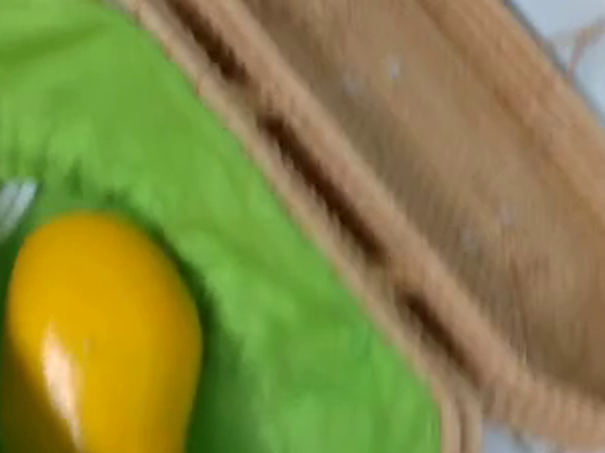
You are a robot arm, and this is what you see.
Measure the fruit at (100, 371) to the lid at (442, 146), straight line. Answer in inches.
9.3 in
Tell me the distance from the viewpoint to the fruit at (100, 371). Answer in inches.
14.6 in
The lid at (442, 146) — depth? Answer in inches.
21.8 in
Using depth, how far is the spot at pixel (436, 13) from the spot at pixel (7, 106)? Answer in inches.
9.1 in
